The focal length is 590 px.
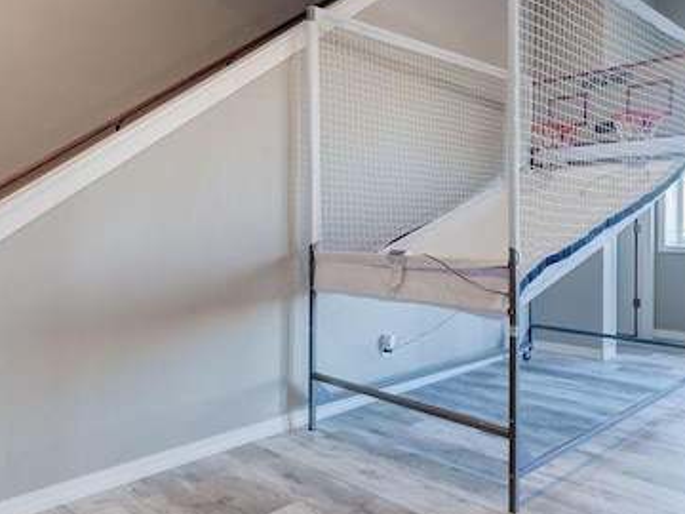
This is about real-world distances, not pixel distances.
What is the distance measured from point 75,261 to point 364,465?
1493 mm

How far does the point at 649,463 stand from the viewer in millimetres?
2615

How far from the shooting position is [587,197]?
3.10 metres

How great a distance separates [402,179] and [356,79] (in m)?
0.73

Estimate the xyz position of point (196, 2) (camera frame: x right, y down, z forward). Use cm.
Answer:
(-97, -172, 399)

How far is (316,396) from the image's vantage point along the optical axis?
3.16 meters

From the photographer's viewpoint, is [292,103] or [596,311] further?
[596,311]

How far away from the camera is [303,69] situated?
3101mm

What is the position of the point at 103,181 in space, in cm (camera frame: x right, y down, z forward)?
(-96, -31, 245)

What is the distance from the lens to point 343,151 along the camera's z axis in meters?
3.42

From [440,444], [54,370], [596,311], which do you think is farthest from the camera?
[596,311]

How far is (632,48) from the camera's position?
4.30 metres

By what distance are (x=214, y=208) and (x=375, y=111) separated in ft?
4.31

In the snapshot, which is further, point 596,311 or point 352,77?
point 596,311

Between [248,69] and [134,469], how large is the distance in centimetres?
187

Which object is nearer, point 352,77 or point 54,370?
point 54,370

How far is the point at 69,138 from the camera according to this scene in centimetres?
353

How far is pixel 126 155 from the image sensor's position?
2.49 meters

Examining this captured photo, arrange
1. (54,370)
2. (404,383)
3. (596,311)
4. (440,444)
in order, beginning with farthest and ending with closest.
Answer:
(596,311) → (404,383) → (440,444) → (54,370)

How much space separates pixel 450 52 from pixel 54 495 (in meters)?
3.34

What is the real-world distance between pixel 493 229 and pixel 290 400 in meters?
1.64

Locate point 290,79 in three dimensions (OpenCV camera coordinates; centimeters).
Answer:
(-27, -93, 306)

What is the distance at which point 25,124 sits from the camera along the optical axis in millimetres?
3374
